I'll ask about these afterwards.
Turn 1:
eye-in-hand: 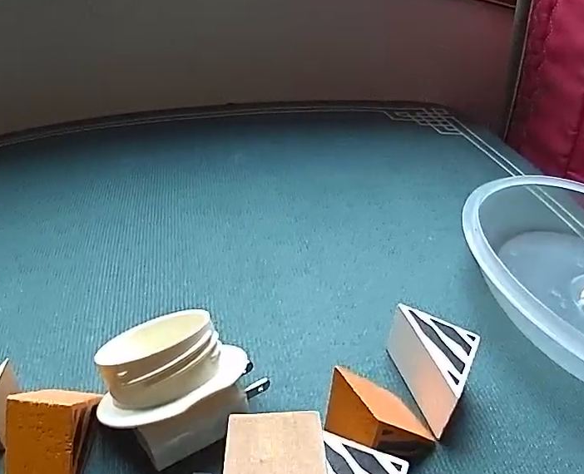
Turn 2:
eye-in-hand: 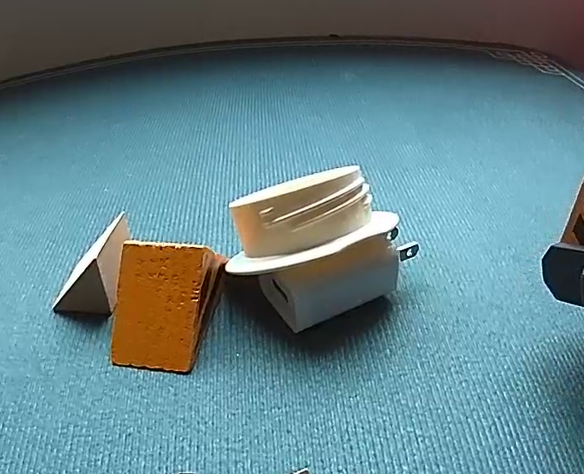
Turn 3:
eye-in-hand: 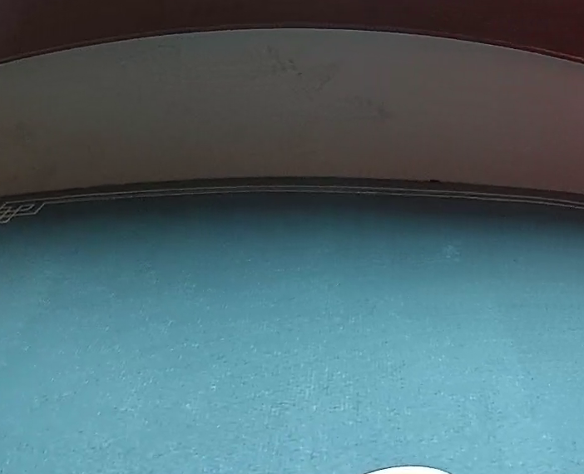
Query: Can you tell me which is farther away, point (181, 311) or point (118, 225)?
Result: point (118, 225)
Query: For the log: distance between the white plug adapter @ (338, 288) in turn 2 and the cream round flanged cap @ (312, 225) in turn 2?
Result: 2.3 cm
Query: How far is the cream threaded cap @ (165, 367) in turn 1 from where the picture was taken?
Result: 17.7 cm
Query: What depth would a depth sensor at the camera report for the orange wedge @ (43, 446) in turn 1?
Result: 16.5 cm
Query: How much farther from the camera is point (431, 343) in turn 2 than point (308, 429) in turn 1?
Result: 4.2 cm
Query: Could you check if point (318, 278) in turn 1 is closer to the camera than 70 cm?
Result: yes
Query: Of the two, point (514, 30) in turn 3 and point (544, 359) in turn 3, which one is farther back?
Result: point (514, 30) in turn 3
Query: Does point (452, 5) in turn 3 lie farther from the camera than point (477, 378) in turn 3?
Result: yes
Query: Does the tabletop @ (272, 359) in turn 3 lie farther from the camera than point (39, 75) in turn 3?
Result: no
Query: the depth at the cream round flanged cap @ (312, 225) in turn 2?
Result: 16.7 cm
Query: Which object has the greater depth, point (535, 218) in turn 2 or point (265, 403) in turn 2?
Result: point (535, 218) in turn 2
